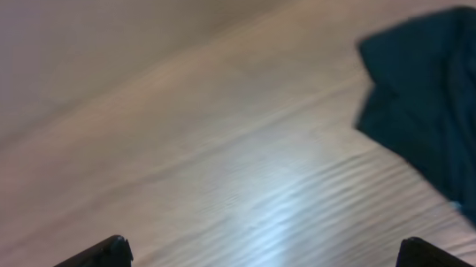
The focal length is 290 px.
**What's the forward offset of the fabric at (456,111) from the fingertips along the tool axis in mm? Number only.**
242

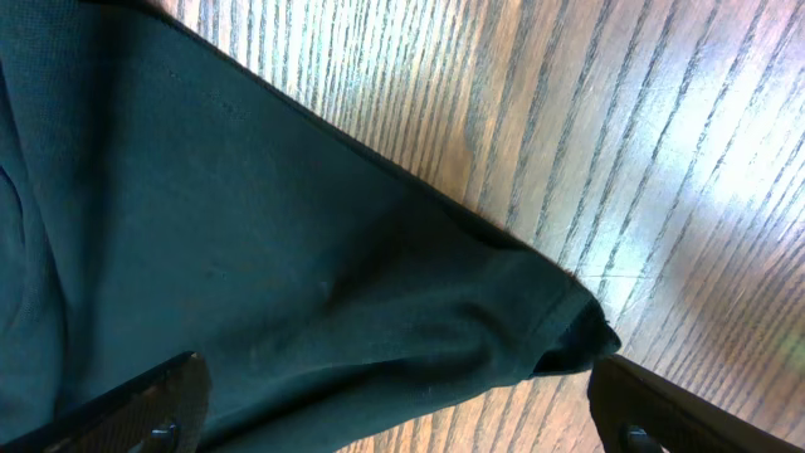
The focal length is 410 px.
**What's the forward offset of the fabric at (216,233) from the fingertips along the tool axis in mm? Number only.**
77

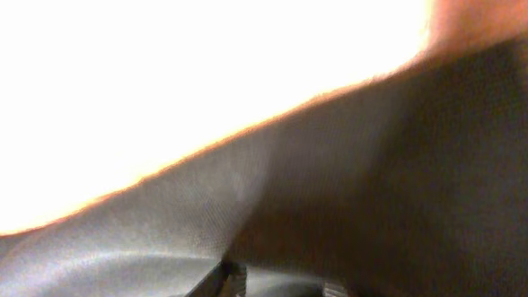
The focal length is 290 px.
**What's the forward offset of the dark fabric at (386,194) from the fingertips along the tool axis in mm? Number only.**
26

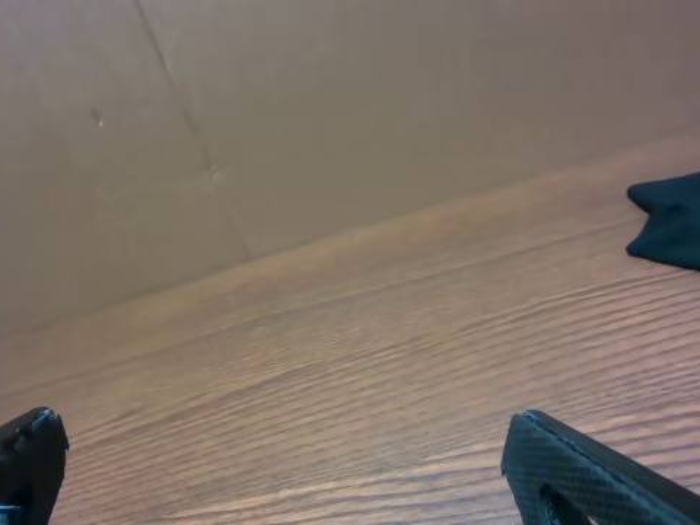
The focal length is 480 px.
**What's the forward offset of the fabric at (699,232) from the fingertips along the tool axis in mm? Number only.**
286

